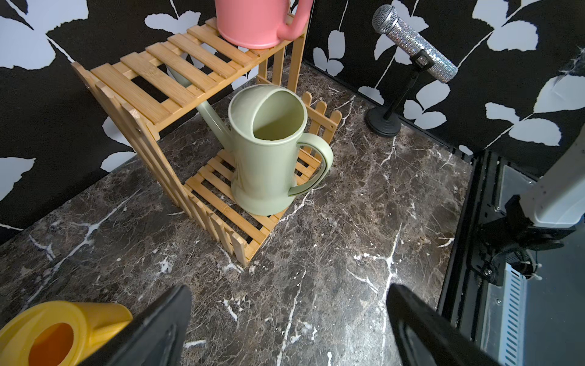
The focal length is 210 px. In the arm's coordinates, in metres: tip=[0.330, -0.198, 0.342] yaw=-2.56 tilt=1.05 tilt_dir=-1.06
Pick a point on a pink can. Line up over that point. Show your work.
Pink can: pixel (253, 26)
Going straight down, the gripper lands at: (266, 314)
Error right in the image ≈ -0.039 m
Error up in the image ≈ 0.270 m
Image right, in the arm's axes = (cos(yaw), sin(yaw)) = (cos(-2.56), sin(-2.56)) = (-0.836, -0.549)
Image up, in the arm's axes = (-sin(yaw), cos(yaw)) = (0.549, -0.836)
Move = error right × image right + error up × image up = -0.039 × (-0.836, -0.549) + 0.270 × (0.549, -0.836) = (0.181, -0.204) m
New position = tip + move = (0.330, -0.198) + (0.181, -0.204) = (0.511, -0.402) m
Length of the move = √(0.181² + (-0.204)²) = 0.273 m
Lined up already (within 0.02 m)? 0.273 ≥ 0.02, so no
